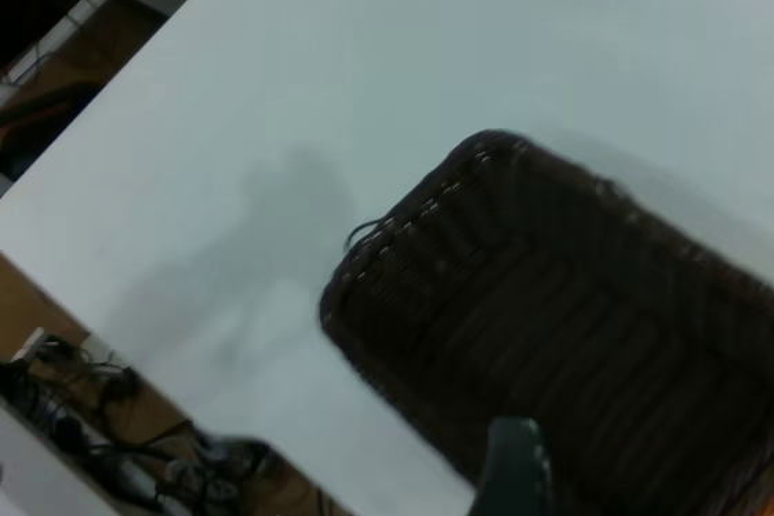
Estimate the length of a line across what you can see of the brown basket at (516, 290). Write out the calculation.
Physical span ~ 32.1 cm
Opposite edges: (399, 203), (770, 501)
Apparent span = sqrt((770 - 399)**2 + (501 - 203)**2) = 476 px
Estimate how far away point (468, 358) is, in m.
0.65
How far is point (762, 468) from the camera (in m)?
0.45
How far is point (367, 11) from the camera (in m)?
0.91
